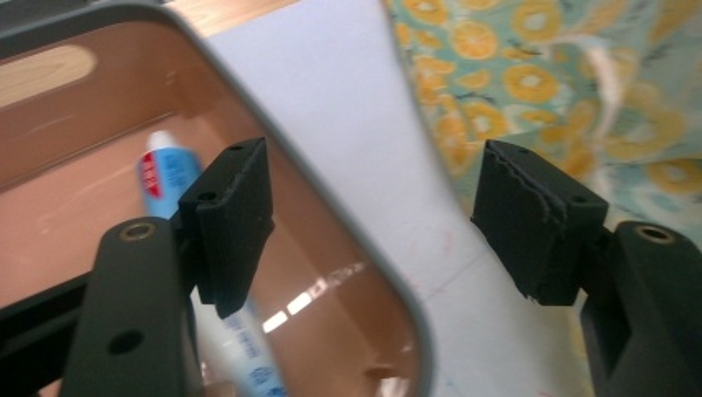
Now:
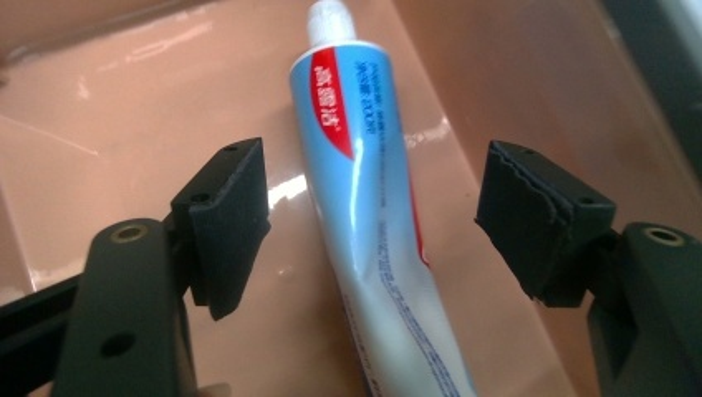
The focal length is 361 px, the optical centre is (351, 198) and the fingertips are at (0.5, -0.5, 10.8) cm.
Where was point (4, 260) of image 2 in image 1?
out of view
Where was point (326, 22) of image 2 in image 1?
[156, 142]
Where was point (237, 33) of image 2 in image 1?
[115, 161]
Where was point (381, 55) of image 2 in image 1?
[184, 150]
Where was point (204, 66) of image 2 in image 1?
[94, 182]
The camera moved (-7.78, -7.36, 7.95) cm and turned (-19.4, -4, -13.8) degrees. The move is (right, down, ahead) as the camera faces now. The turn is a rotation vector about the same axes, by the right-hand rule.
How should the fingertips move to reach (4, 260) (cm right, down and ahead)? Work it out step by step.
Same point in image 1: out of view, so can't triangulate
Depth ≈ 12.3 cm
Right of the camera = (x - centre x) × depth / focal length = (4 - 351) × 12.3 / 361 = -11.8 cm
Down from the camera = (y - centre y) × depth / focal length = (260 - 198) × 12.3 / 361 = 2.1 cm
From the fingertips = (right, down, depth) - fingertips = (-11.8, 2.1, 12.3) - (0.5, -0.5, 10.8) = (-12.3, 2.6, 1.5) cm
Between the fingers? no
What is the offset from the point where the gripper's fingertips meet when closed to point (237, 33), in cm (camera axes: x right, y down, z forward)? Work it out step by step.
Same point in image 1: (115, 161)
Lens distortion: small
Corrected for the turn = (115, 161) rotated by (19.4, 4, 13.8) degrees = (155, -26)
Parallax in x = 155 - 237 = -82 px
Pixels from centre = 155 - 351 = -196 px
Depth = (focal length × move right - pixels from centre × move ahead) / parallax = (361 × (-7.78) - (-196) × 7.95) / (-82) = (-2808.58 - (-1558.2)) / (-82) = -1250.38 / (-82) = 15.2 cm
Right of the camera = (x - centre x) × depth / focal length = (237 - 351) × 15.2 / 361 = -4.8 cm
Down from the camera = (y - centre y) × depth / focal length = (33 - 198) × 15.2 / 361 = -6.9 cm
From the fingertips = (right, down, depth) - fingertips = (-4.8, -6.9, 15.2) - (0.5, -0.5, 10.8) = (-5.3, -6.4, 4.4) cm
Between the fingers? no
